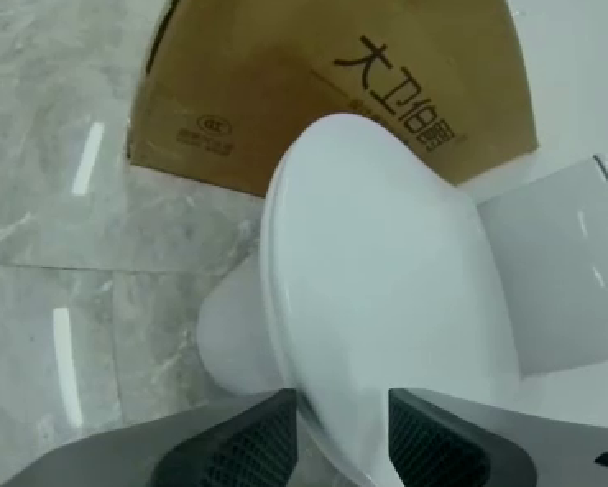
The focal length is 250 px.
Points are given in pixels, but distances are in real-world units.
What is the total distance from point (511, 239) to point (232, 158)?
1.860 feet

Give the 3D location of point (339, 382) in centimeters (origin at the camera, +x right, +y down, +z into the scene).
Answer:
(1.5, 6.2, 9.9)

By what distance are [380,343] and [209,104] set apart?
42.9 cm

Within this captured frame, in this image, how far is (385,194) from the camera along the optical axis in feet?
0.516

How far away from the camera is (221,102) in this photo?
381 mm

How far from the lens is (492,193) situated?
2.019 feet

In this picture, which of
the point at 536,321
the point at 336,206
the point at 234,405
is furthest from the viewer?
the point at 536,321

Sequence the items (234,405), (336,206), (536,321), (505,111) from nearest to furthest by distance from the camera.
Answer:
(234,405)
(336,206)
(536,321)
(505,111)

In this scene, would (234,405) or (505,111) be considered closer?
(234,405)

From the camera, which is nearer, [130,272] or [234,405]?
[234,405]

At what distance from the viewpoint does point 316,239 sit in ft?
0.390

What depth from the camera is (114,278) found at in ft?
1.232

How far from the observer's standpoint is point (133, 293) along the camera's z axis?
388mm

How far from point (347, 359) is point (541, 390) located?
740mm

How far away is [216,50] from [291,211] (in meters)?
0.323

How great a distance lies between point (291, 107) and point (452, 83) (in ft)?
0.956

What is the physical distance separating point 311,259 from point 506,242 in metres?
0.447

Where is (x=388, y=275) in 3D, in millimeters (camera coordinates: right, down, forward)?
(48, 18, 135)

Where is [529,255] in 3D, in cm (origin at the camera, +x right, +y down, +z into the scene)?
(39.4, 1.3, 33.3)

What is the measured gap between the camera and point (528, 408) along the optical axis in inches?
16.19

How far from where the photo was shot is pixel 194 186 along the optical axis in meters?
0.540

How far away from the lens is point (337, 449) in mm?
89

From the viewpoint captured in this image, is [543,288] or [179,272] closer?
[543,288]
